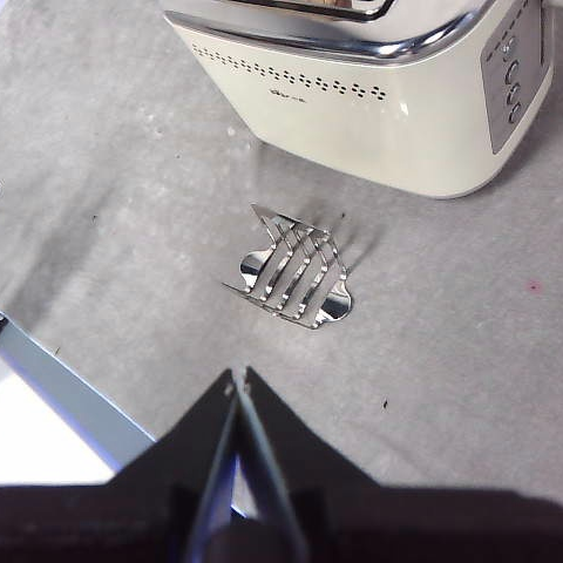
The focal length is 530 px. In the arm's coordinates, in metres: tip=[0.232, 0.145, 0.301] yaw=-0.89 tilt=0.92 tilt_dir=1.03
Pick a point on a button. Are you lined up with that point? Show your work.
Button: at (513, 70)
Spot straight below the gripper: (414, 504)
Offset right in the image ~ 0.108 m
Offset up in the image ~ 0.230 m
Image right, in the arm's axes = (cos(yaw), sin(yaw)) = (cos(-0.89), sin(-0.89)) = (0.629, -0.777)
Image up, in the arm's axes = (-sin(yaw), cos(yaw)) = (0.777, 0.629)
Move = offset right * image right + offset up * image up = 0.108 * (0.629, -0.777) + 0.230 * (0.777, 0.629) = (0.247, 0.061) m
Goal = tip + move = (0.232, 0.145) + (0.247, 0.061) = (0.479, 0.206) m
Distance to move = sqrt(0.247**2 + 0.061**2) = 0.254 m
Lined up (within 0.02 m)? 0.254 >= 0.02, so no
